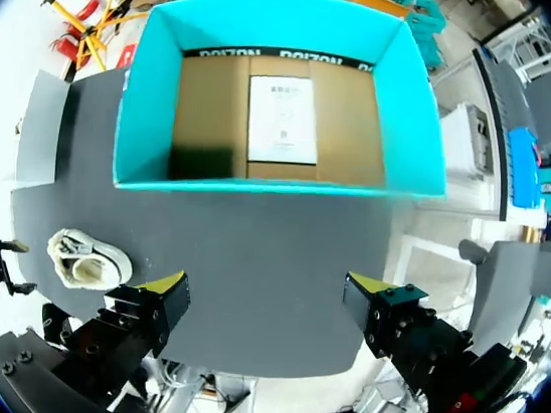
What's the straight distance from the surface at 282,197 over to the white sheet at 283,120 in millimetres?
133 millimeters.
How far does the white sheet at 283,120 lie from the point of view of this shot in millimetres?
343 millimeters.
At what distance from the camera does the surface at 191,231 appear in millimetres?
347 millimeters.
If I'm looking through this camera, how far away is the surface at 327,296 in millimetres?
367 millimeters.
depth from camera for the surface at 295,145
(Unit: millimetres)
346 millimeters.
